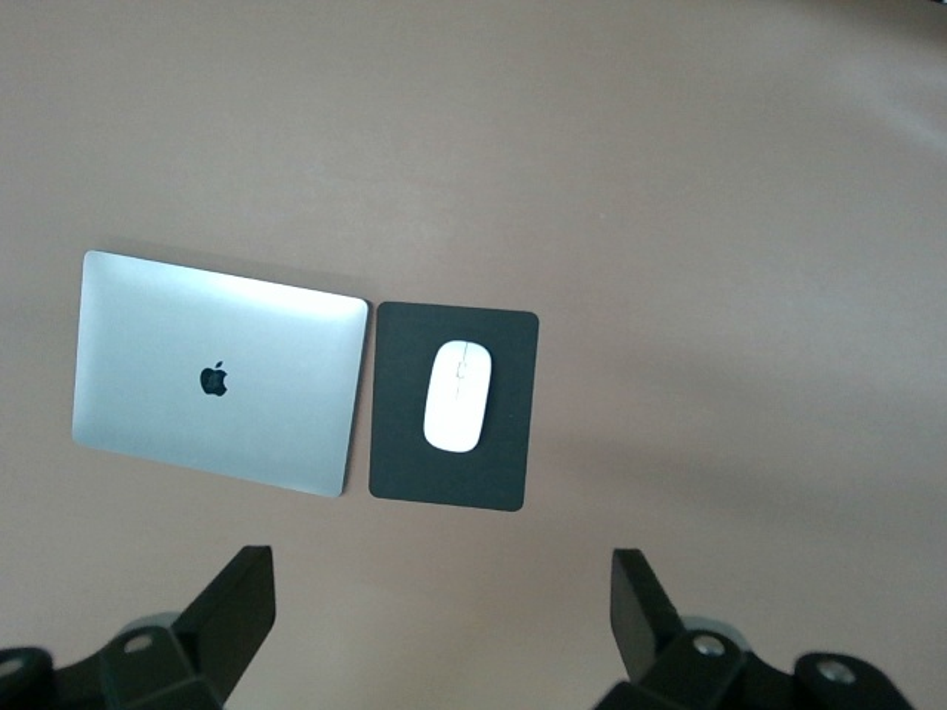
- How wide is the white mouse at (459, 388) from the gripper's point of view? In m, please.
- 0.058m wide.
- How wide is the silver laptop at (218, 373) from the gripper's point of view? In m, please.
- 0.209m wide.
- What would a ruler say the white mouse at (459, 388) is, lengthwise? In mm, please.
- Estimated 111mm.
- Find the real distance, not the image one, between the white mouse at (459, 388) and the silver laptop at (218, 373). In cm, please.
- They're about 25.2cm apart.
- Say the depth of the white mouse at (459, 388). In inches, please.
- I'd say 22.2in.
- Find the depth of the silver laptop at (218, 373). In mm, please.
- The camera is 591mm from the silver laptop at (218, 373).
